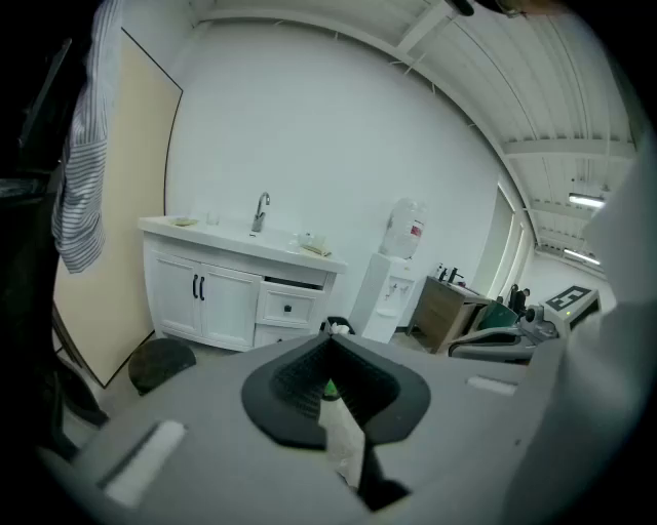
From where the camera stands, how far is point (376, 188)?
110.6cm

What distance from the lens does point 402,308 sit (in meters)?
1.137

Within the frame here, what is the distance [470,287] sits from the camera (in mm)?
1801

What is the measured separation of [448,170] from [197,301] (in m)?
2.231

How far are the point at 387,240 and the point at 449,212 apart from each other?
867 mm

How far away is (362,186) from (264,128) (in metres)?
0.814

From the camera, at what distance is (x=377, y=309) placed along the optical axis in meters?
1.090

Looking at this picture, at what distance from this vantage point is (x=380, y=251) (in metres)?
1.238

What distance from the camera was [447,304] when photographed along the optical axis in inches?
48.42

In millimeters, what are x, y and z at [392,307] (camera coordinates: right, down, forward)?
(497, 355, 1122)

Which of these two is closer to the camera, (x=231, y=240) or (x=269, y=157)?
(x=231, y=240)

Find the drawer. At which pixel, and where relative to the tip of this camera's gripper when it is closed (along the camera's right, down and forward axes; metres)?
(291, 305), offset (-0.175, 0.142, 0.558)

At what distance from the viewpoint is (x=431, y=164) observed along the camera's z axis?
1.145m

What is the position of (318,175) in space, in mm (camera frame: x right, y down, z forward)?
(-67, -596, 995)

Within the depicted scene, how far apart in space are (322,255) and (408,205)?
2.479 feet

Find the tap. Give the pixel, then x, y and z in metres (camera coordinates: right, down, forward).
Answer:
(261, 214), at (-0.413, -0.288, 0.891)

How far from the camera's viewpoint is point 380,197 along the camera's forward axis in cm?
113.4

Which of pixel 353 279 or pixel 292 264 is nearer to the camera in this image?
pixel 292 264
